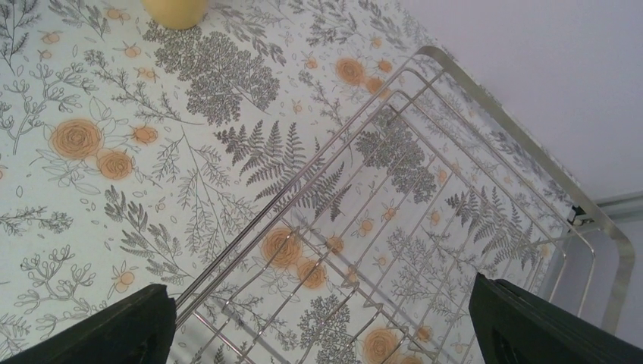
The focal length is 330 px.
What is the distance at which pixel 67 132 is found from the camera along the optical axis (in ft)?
0.966

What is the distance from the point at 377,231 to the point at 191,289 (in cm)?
20.2

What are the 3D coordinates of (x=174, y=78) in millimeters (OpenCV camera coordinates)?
(-157, -112, 340)

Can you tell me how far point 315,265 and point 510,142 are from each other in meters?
0.351

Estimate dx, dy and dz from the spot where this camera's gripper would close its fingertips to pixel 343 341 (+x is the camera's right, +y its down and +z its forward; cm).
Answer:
(1.9, 12.3, 22.9)

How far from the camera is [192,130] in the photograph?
1.090ft

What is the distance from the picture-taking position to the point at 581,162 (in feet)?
1.584

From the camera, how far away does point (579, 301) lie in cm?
43.6

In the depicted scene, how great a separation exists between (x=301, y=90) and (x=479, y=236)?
0.946 feet

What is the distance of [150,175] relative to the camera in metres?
0.308

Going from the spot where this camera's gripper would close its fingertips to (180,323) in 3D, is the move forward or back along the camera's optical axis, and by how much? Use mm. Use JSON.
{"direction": "forward", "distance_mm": 185}

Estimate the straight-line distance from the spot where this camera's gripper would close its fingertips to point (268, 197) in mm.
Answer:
251

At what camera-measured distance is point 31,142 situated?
0.283m

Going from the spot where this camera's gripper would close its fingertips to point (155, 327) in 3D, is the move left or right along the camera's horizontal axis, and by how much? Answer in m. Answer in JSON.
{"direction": "left", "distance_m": 0.047}

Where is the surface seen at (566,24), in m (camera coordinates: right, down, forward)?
(0.284, -0.187, 0.377)

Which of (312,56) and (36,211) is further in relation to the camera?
(312,56)

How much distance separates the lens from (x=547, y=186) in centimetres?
47.9

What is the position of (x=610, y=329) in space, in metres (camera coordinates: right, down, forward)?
(0.263, 0.132, 0.296)

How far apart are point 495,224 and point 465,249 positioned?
0.065m

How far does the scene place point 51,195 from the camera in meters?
0.278

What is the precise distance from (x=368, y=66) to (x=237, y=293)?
1.050 ft

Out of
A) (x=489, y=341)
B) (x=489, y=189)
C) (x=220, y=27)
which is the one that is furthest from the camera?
(x=489, y=189)

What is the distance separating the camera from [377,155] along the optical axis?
15.64 inches

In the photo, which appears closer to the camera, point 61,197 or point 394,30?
point 61,197

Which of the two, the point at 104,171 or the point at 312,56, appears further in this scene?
the point at 312,56

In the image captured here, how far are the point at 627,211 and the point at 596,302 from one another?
0.476 feet

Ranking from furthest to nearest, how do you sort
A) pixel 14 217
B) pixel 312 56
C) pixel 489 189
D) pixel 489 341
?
pixel 489 189
pixel 312 56
pixel 14 217
pixel 489 341
